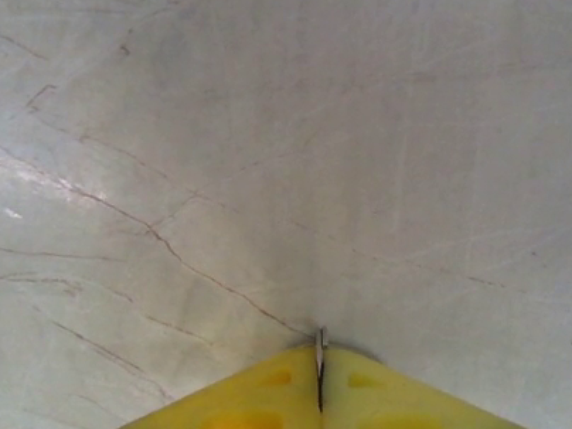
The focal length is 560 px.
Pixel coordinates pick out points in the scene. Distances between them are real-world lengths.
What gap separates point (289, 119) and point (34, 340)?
5.7 centimetres

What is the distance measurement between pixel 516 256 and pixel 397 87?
0.037m

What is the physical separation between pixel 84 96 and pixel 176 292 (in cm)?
3.4

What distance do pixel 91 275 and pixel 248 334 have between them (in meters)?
0.028

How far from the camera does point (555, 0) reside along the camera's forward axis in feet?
0.245

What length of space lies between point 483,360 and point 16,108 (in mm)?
89

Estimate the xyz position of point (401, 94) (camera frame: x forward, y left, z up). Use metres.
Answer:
(0.080, -0.017, 0.018)

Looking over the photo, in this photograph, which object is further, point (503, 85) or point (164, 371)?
point (164, 371)

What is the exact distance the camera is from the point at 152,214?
8.7 cm

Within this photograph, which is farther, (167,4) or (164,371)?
(164,371)

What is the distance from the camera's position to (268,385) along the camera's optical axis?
80 mm

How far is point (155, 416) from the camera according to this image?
0.236 ft

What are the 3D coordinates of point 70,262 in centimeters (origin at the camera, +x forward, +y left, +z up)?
(9.0, 3.4, -0.7)

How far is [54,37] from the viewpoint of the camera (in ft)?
0.244

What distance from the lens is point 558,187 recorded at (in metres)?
0.088

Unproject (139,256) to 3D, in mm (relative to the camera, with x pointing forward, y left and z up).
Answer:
(90, 23, -7)

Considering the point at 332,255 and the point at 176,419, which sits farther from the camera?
the point at 332,255

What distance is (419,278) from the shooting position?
0.309 feet

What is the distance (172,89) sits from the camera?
78 millimetres

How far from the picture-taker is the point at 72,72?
7.6 cm
